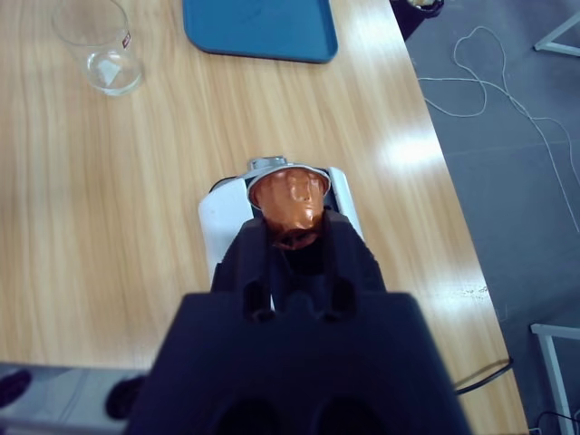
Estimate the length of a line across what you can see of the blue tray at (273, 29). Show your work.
Physical size ≈ 24.1 cm
Opposite edges: (186, 31), (334, 31)
Apparent size = 334 − 186 = 148 px
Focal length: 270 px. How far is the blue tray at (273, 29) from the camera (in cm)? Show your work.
Depth = focal length × physical size ÷ apparent size = 270 × 24.1 ÷ 148 = 44.0 cm
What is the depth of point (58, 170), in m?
0.31
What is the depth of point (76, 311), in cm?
28.9
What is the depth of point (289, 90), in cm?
41.9
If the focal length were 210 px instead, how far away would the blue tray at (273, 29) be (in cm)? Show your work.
Depth = focal length × physical size ÷ apparent size = 210 × 24.1 ÷ 148 = 34.2 cm
